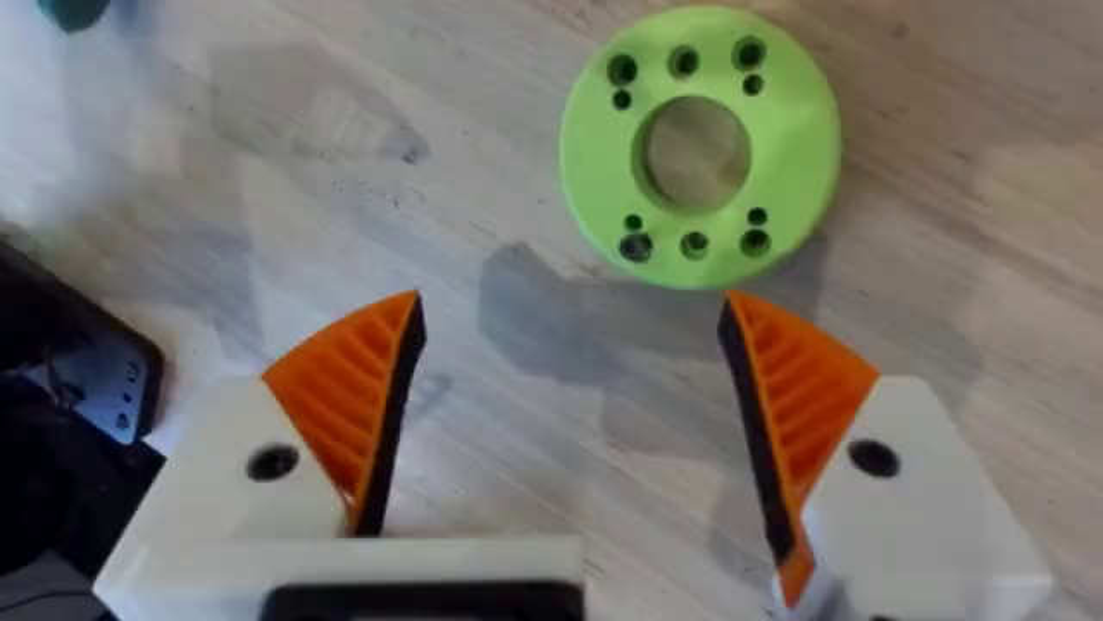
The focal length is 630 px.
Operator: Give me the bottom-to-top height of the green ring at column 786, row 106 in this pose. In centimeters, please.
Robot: 2.2
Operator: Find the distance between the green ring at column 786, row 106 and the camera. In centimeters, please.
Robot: 19.3
